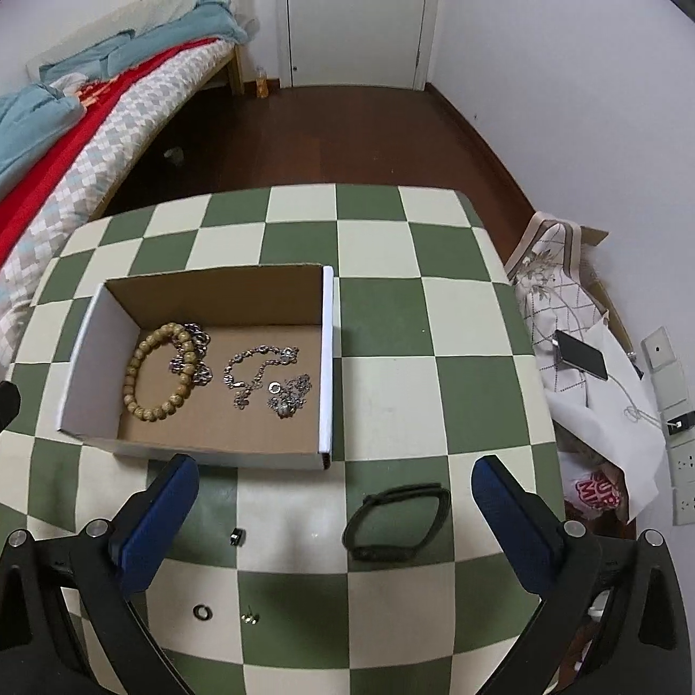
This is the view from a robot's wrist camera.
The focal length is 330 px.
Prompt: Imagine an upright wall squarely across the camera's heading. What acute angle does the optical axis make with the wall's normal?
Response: Approx. 62°.

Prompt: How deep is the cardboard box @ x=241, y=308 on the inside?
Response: Approx. 7.1 cm.

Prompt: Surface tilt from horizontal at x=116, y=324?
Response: Approx. 89°.

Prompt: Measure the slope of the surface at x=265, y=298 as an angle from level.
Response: Approx. 86°.

